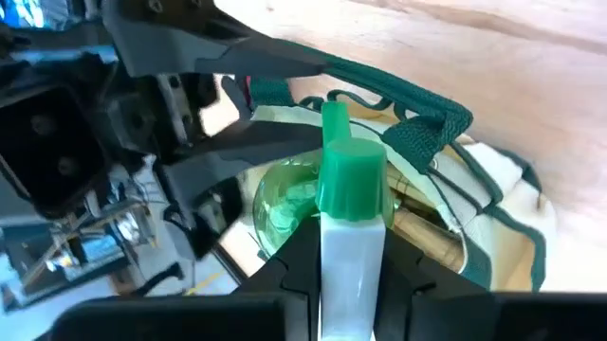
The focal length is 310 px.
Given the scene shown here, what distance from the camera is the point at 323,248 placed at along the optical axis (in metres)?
0.072

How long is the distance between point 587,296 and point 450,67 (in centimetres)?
23.9

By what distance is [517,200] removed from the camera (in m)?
0.160

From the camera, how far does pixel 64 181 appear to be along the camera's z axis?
0.121 metres

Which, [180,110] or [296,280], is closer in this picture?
[296,280]

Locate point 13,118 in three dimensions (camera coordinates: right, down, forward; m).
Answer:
(-0.104, -0.019, 0.108)

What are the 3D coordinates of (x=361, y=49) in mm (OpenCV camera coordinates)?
(53, -119, 293)

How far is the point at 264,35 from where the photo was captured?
0.133 m

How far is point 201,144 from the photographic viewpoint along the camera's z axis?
0.156 meters

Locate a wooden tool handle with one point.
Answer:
(427, 232)

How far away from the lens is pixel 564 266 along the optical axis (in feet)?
0.703

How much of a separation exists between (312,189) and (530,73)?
179 mm

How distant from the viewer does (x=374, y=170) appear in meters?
0.069

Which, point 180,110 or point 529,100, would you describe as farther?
point 529,100

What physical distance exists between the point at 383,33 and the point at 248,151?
199mm

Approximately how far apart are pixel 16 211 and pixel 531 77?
28.4 cm

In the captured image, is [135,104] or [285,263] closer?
[285,263]

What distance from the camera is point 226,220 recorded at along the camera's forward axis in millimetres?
197
